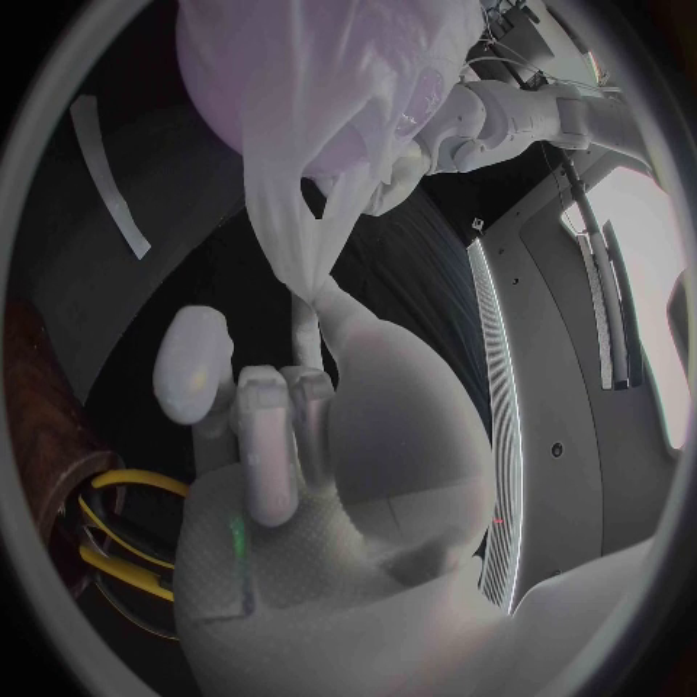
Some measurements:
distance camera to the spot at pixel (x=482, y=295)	1.68 meters
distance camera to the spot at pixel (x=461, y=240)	2.11 meters
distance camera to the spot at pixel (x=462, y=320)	1.30 meters
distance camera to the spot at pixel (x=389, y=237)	1.06 meters
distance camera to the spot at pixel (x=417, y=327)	0.93 meters
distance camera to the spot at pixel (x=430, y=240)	1.42 meters
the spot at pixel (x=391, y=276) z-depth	0.94 meters
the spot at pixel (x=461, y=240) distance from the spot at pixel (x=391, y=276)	1.93 meters
